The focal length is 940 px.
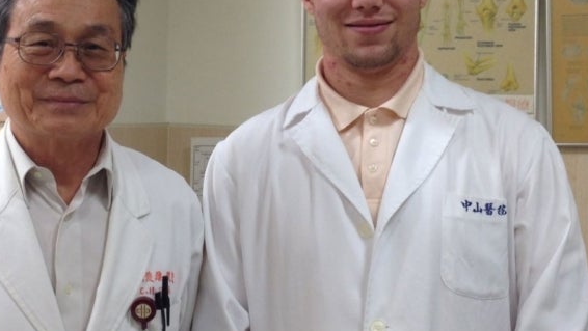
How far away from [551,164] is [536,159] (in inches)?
1.1

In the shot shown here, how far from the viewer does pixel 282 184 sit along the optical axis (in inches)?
70.3

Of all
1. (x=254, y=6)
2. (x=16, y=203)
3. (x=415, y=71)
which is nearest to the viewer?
(x=16, y=203)

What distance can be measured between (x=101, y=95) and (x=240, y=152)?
37cm

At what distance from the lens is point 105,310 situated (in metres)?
1.52

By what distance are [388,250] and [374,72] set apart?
34 centimetres

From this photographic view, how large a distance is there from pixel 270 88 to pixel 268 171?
1109 millimetres

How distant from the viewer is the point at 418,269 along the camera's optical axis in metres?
1.65

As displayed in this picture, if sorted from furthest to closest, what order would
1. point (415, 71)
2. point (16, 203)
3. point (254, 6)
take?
point (254, 6)
point (415, 71)
point (16, 203)

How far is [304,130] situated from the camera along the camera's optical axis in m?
1.80

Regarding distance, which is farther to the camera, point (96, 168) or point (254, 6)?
point (254, 6)

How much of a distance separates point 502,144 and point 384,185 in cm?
23

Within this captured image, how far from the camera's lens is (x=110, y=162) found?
162 cm

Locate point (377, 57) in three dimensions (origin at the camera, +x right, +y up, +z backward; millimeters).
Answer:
(149, 194, -1705)

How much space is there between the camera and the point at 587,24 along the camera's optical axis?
259cm

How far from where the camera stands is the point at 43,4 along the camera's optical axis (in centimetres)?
151

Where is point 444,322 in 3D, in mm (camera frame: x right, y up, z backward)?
(258, -271, -1646)

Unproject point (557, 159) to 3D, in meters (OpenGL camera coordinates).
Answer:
(0.47, 0.01, -1.73)

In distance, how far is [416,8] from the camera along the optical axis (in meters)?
1.74

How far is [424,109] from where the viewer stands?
1.77m

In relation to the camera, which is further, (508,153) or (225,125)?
(225,125)

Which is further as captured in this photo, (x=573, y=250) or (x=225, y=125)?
(x=225, y=125)

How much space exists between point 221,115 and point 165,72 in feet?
0.78
